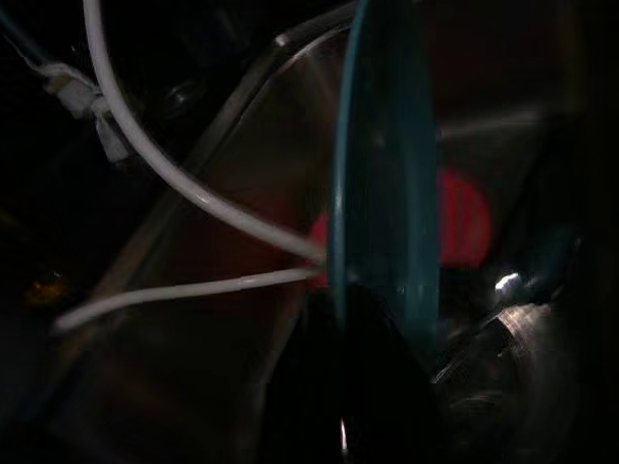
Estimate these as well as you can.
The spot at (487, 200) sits 44.3 cm from the camera.
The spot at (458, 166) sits 49.3 cm from the camera.
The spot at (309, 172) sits 52.7 cm from the camera.
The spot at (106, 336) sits 31.3 cm from the camera.
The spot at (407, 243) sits 21.8 cm from the camera.
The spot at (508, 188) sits 43.7 cm from the camera.
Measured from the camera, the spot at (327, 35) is 48.6 cm away.
